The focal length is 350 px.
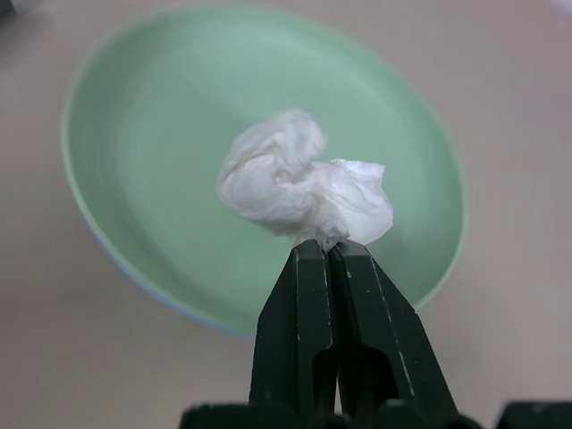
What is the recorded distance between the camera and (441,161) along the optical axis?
0.22 metres

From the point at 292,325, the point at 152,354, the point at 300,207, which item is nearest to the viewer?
the point at 292,325

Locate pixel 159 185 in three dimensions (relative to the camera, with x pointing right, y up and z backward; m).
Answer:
(-0.057, 0.013, -0.165)

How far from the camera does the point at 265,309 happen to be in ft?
0.23

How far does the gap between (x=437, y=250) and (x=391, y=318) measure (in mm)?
137

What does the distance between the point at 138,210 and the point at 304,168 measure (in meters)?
0.09

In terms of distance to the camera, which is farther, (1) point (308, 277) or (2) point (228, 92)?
(2) point (228, 92)

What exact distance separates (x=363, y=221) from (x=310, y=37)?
0.18 m

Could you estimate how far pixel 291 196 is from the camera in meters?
0.10

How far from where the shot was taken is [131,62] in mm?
175

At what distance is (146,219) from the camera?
15.4cm

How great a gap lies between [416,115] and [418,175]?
0.146 feet

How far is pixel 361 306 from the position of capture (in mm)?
67

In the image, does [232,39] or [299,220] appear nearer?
[299,220]

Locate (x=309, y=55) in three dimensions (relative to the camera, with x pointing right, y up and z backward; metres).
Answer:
(0.019, 0.104, -0.232)

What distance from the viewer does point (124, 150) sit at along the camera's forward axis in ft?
0.54

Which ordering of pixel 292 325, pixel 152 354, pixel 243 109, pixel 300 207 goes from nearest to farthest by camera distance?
pixel 292 325 < pixel 300 207 < pixel 152 354 < pixel 243 109

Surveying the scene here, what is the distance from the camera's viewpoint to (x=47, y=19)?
0.20 metres

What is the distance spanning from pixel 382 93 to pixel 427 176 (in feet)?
0.21

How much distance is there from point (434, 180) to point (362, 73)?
3.46 inches

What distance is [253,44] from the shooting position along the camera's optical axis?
0.711 ft

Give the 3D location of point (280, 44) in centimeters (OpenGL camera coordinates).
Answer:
(-0.1, 10.9, -22.5)

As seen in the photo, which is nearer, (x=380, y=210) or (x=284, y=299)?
(x=284, y=299)
